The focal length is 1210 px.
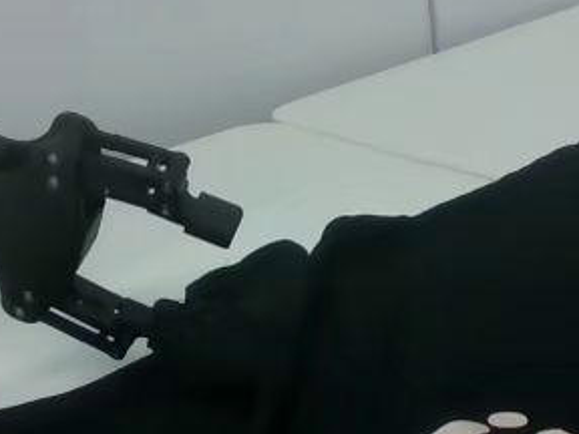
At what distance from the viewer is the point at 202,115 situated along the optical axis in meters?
0.899

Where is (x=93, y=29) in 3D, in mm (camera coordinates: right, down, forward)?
(-136, -130, 843)

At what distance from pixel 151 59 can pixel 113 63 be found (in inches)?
1.15

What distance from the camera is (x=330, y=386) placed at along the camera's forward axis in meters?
0.471

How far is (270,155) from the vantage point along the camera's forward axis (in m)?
0.785

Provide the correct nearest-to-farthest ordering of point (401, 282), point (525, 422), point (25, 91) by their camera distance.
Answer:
point (525, 422)
point (401, 282)
point (25, 91)

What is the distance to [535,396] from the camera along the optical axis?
17.53 inches

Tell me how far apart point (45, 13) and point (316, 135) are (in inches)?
7.93

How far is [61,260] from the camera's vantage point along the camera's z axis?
47.4cm

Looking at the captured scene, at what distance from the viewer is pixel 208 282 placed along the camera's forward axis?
56.3 cm

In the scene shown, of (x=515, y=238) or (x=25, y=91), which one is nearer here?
(x=515, y=238)

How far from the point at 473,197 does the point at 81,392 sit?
248mm

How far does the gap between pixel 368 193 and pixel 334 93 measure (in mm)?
236

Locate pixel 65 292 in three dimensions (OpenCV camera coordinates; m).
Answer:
(-0.089, 0.030, 0.483)

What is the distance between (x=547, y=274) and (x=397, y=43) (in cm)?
45.9

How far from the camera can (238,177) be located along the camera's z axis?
75.5 cm

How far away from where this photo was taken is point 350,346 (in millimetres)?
501

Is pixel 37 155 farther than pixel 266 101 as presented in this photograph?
No

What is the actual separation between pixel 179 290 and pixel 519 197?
18.2cm

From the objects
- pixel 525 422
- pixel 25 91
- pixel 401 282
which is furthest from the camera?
pixel 25 91

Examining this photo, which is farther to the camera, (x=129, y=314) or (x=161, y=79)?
(x=161, y=79)

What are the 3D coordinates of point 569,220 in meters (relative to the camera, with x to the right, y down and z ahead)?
(0.136, 0.002, 0.595)

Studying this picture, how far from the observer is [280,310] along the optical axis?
52.9cm
